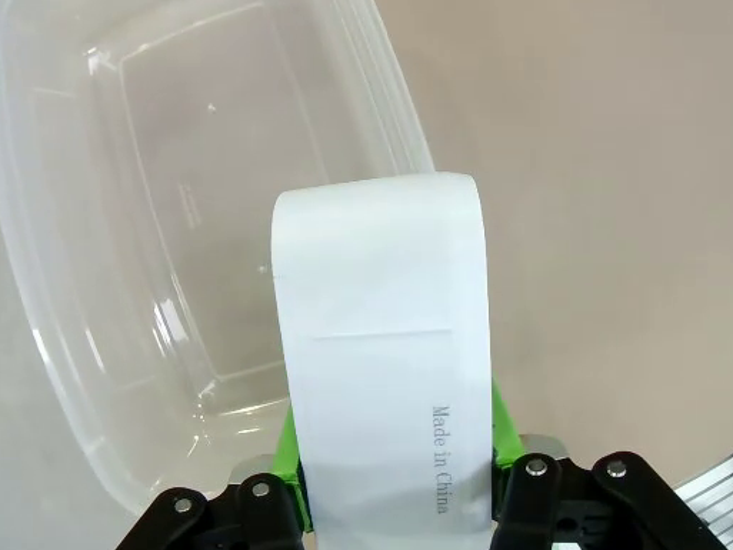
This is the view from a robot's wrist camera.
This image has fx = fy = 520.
In terms of distance from the camera, does the point at (72,152) exceed the point at (293,216)? (Y/N)
Answer: Y.
Quick one: depth of the point at (46,143)? Measure in centimeters.
Answer: 26.3 cm.
need distance the point at (363,536) to the point at (293,216)
Measure in centimeters.
Answer: 8.0 cm.
